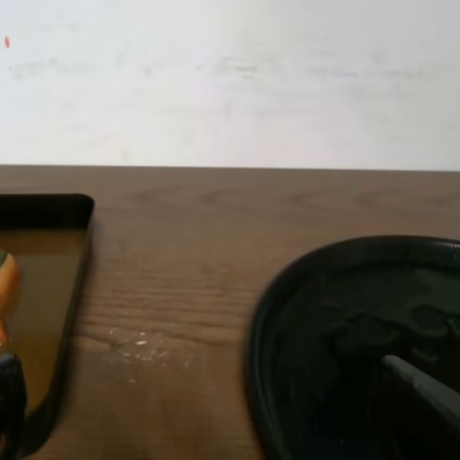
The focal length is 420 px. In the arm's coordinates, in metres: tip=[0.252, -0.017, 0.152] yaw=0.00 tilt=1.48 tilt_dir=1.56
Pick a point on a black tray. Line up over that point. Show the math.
Black tray: at (455, 306)
Going straight down, the gripper lands: below the picture
Gap right in the picture ≈ 0.236 m
Gap up in the picture ≈ 0.214 m
Picture right, in the arm's axes = (cos(yaw), sin(yaw)) = (cos(0.00), sin(0.00)) = (1.000, 0.000)
Picture up, in the arm's axes = (-sin(yaw), cos(yaw)) = (0.000, 1.000)
Move = gap right · picture right + gap up · picture up = 0.236 · (1.000, 0.000) + 0.214 · (0.000, 1.000) = (0.236, 0.214) m
Target = tip + move = (0.252, -0.017) + (0.236, 0.214) = (0.488, 0.197) m
Length of the move = √(0.236² + 0.214²) = 0.319 m
Lined up before moving (within 0.02 m)? 0.319 ≥ 0.02, so no
